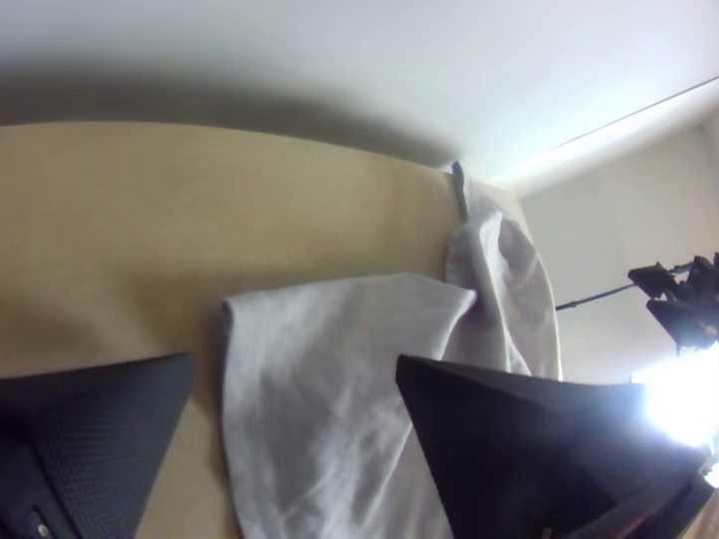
Along the camera's viewing axis, the spot at (477, 150) is 72.9 centimetres out.
The spot at (150, 99) lies at roughly 23.7 centimetres from the camera.
The estimated depth of the spot at (214, 57) from the camera is 22.9 centimetres.
Of the spot at (402, 215) and the spot at (497, 399), the one nearer the lens is the spot at (497, 399).
Of the spot at (407, 122) and the spot at (370, 248), the one with the larger depth is the spot at (407, 122).
